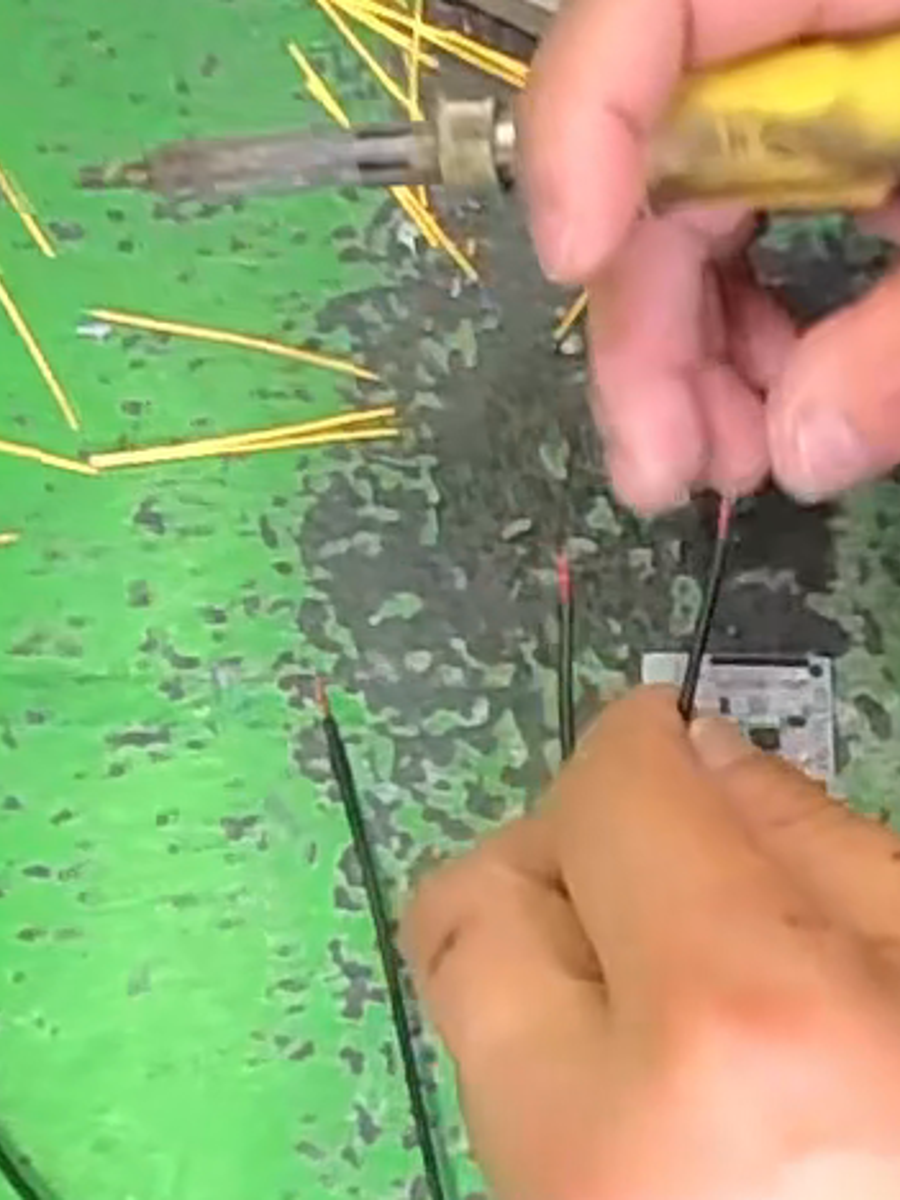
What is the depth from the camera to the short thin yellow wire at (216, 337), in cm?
27.9
